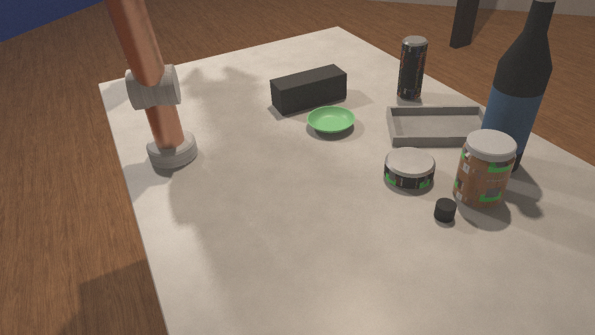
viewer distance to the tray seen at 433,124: 85.1 centimeters
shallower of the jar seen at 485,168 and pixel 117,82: The jar seen at 485,168
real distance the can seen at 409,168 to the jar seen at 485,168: 12.3 centimeters
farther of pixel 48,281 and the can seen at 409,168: Pixel 48,281
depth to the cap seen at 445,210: 62.5 centimeters
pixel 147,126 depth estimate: 91.1 centimeters
